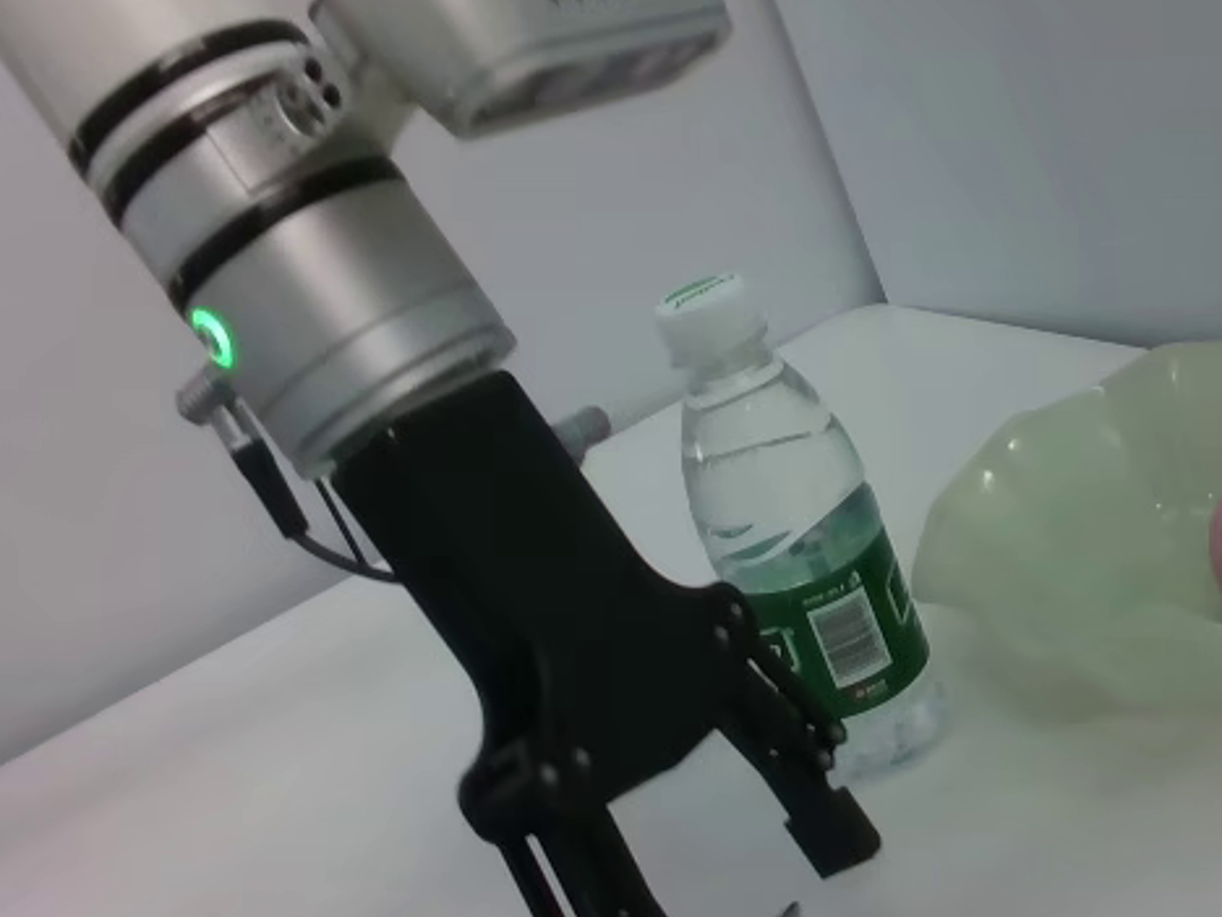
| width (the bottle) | 0.057 meters. |
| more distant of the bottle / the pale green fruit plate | The pale green fruit plate. |
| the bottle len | 0.178 meters. |
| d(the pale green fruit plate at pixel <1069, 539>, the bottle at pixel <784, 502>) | 0.148 meters. |
